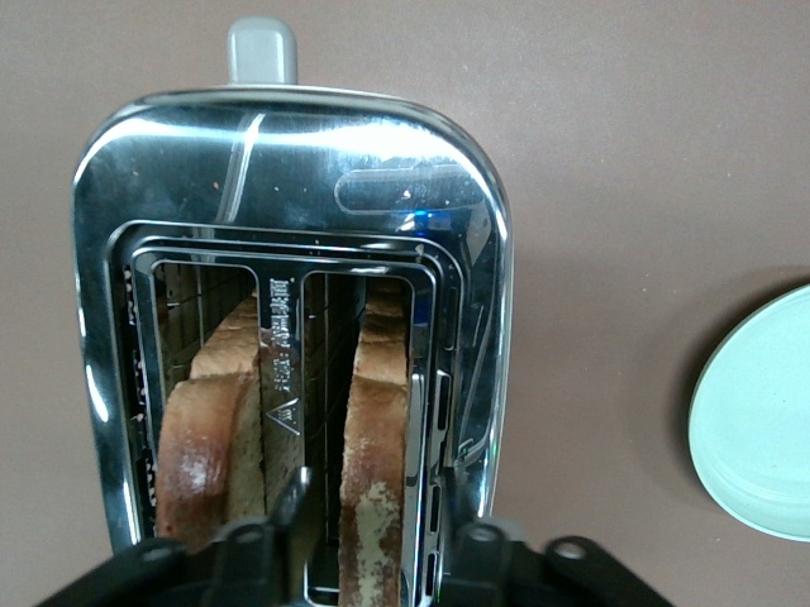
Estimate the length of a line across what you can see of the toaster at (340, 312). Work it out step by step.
Physical size ≈ 14.8 cm
Opposite edges: (78, 309), (509, 314)
Size in pixels = sqrt((509 - 78)^2 + (314 - 309)^2) = 431 px
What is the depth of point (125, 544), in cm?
19.3
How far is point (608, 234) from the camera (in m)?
0.324
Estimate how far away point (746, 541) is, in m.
0.380
